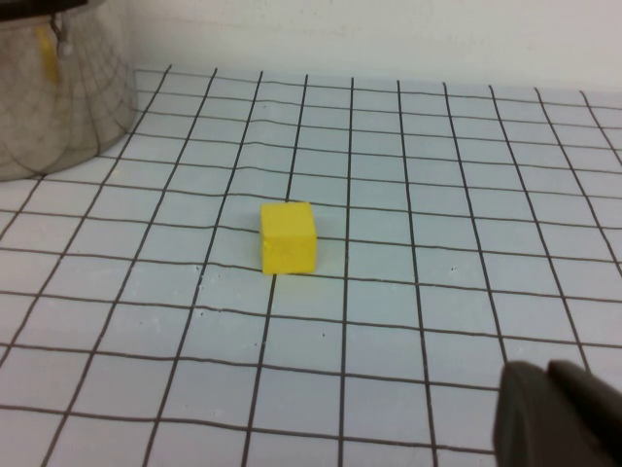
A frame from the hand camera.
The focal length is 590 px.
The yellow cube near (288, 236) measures 4 cm across.
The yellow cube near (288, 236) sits 39 cm from the camera.
